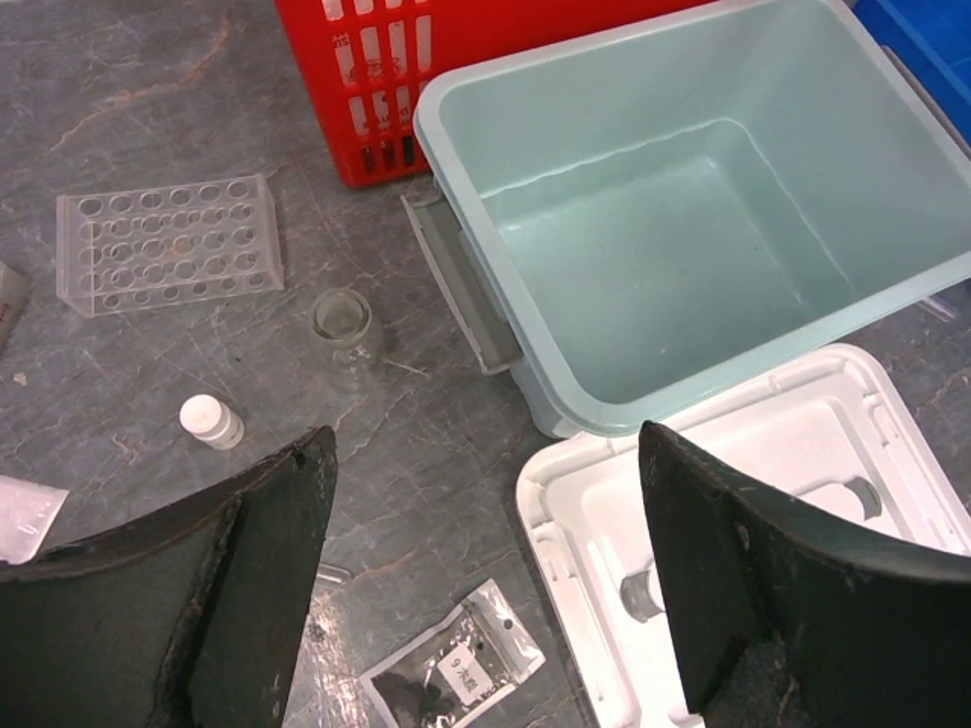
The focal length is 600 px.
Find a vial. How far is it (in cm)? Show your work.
Position in the image: (207, 417)
Edges: (200, 439), (224, 403)
Apparent span = √((224 - 200)² + (439 - 403)²) = 43 px
True span ≈ 2.4 cm
Distance = focal length · true span / apparent span = 600 · 2.4 / 43 = 33.5 cm
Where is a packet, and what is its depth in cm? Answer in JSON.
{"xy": [477, 655], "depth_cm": 35.6}
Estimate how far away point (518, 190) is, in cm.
42.5
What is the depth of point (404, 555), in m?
0.373
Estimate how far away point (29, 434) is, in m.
0.371
